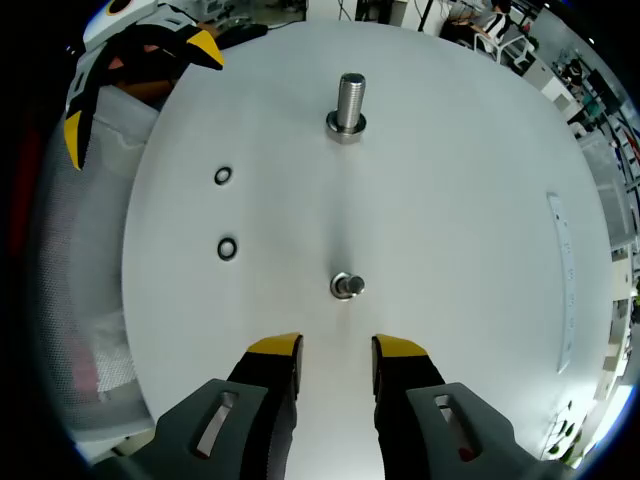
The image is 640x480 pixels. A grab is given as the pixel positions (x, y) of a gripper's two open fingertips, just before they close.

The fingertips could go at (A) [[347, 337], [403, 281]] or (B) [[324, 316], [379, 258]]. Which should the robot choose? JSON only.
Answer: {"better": "B", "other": "misses"}

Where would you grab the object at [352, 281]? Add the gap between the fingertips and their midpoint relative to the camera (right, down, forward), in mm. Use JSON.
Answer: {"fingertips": [[337, 264], [365, 306]], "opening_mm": 37, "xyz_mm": [17, 30, 150]}

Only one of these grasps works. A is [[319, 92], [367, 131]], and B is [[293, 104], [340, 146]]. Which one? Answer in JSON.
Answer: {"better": "A", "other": "misses"}

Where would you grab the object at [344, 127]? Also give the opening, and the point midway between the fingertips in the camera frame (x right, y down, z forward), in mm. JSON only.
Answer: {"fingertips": [[324, 115], [370, 97]], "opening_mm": 47, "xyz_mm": [17, -112, 145]}

